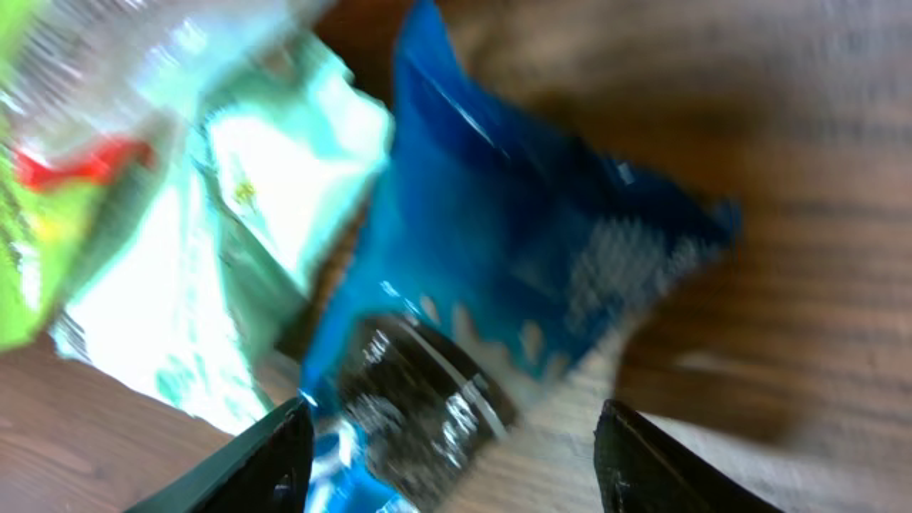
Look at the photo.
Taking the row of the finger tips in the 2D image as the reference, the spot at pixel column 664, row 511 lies below it.
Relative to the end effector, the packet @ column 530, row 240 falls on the right.
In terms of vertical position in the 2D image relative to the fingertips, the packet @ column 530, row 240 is further up.
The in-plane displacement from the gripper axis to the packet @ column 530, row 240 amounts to 0.6 in right and 1.5 in up.
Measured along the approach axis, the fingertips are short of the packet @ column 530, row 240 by 0.3 in.
